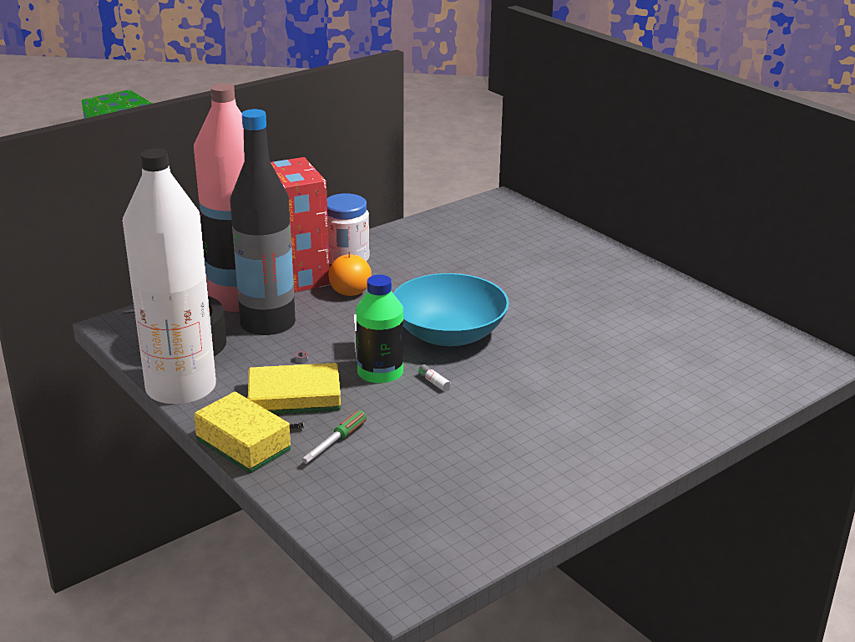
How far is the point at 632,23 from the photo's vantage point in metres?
4.636

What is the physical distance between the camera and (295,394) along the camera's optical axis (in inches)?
54.81

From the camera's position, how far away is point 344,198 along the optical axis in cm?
172.0

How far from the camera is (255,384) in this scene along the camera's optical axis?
4.632ft

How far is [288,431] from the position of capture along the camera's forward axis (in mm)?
1323

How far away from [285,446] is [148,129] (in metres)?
0.783

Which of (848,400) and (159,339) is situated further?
(848,400)

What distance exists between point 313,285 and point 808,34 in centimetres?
352.8

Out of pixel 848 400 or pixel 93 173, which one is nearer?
pixel 848 400

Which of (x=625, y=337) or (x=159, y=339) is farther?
(x=625, y=337)

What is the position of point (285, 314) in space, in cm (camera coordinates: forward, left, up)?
(156.1, 19.2, 0.8)

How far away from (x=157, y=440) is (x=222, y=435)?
0.902 metres

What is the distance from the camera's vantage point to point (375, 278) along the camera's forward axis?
1426 mm

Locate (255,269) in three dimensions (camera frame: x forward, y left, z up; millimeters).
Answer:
(1512, 225, 67)

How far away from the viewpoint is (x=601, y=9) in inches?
181.98

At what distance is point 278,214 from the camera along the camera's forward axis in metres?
1.484

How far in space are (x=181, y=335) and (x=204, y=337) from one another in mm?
36
